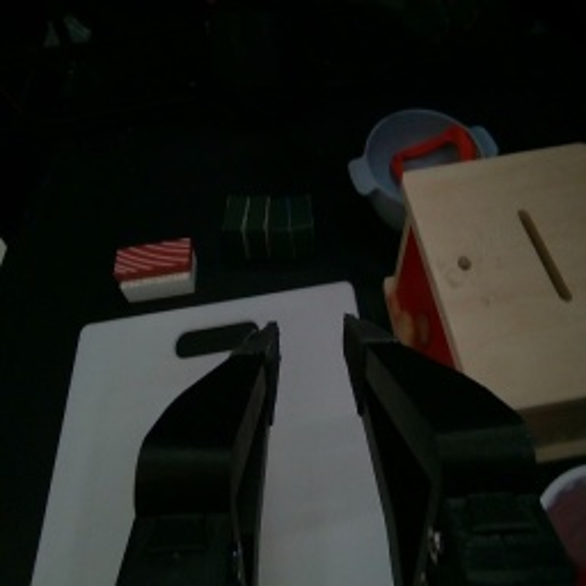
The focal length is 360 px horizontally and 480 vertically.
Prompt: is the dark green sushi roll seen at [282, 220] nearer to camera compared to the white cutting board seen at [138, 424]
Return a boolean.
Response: False

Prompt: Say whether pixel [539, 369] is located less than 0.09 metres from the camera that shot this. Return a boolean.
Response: False

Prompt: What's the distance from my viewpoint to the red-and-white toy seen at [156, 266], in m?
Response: 0.329 metres

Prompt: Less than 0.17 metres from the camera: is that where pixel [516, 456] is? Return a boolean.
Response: True

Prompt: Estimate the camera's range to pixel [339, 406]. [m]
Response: 0.284 metres

